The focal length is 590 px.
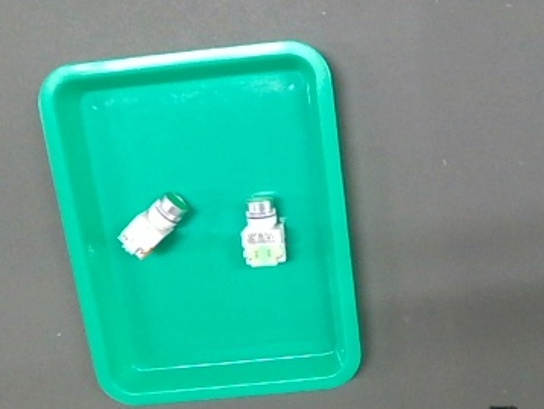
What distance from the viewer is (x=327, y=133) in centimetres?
52.8

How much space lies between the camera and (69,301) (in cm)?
62.6

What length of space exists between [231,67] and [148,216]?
0.157m

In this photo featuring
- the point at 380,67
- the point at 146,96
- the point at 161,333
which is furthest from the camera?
the point at 161,333

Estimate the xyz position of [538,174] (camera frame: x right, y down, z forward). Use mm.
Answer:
(253, -29, 532)

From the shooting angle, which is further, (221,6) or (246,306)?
(246,306)

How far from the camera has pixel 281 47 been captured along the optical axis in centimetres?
52.8

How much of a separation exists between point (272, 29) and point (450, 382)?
1.276 ft

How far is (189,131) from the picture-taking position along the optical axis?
1.887 feet

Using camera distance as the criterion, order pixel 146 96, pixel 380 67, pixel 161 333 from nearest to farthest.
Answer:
pixel 380 67 < pixel 146 96 < pixel 161 333

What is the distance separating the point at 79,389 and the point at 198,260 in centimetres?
19.4

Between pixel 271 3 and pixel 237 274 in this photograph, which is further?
pixel 237 274

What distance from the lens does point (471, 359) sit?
0.574 metres

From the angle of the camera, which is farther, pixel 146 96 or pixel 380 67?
pixel 146 96

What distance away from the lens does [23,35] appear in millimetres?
581

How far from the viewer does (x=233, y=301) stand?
1.972 feet

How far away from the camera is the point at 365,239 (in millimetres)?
568

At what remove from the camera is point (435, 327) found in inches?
22.60

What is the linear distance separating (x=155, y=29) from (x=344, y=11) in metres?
0.173

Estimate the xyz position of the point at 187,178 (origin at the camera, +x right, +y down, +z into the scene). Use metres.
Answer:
(-0.079, -0.024, 0.584)

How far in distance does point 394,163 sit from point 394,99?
5.9cm

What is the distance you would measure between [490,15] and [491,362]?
0.338m

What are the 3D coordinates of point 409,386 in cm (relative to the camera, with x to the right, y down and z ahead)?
(14.2, 18.9, 59.0)
